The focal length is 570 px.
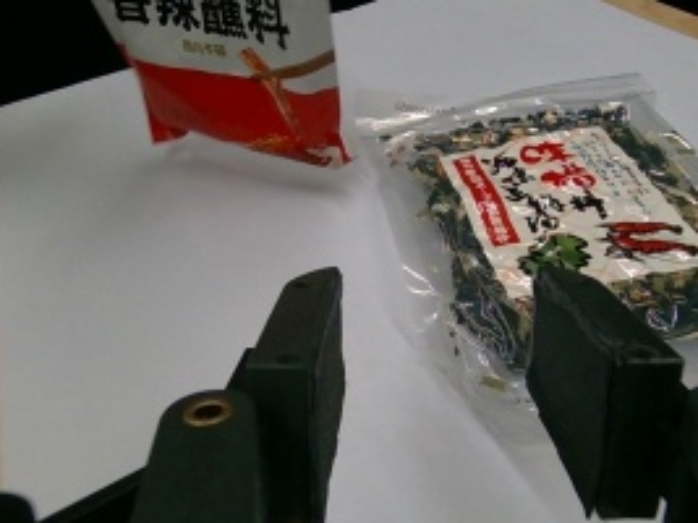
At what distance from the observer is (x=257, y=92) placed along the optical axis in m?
0.320

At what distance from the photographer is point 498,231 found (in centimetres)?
27.0

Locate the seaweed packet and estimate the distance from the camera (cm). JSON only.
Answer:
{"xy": [610, 220], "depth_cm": 26.6}

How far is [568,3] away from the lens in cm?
49.3

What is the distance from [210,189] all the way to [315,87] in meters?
0.097

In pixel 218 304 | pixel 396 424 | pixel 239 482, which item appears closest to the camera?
pixel 239 482

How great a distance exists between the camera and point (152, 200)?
1.175 ft

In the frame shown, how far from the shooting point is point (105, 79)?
19.24 inches

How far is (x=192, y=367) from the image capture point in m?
0.261

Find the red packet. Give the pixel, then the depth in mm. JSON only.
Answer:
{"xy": [226, 48], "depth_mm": 310}

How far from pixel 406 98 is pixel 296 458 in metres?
0.361

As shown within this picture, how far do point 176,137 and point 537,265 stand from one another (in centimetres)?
24.6

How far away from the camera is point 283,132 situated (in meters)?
0.330

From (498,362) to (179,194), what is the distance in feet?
0.746

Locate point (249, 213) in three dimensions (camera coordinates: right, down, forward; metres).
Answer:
(-0.057, -0.028, 0.335)

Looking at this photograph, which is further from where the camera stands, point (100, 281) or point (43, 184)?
point (43, 184)

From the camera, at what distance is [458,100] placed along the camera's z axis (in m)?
0.393

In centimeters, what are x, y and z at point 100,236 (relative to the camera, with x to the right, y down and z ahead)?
(-14.2, -1.4, 33.9)
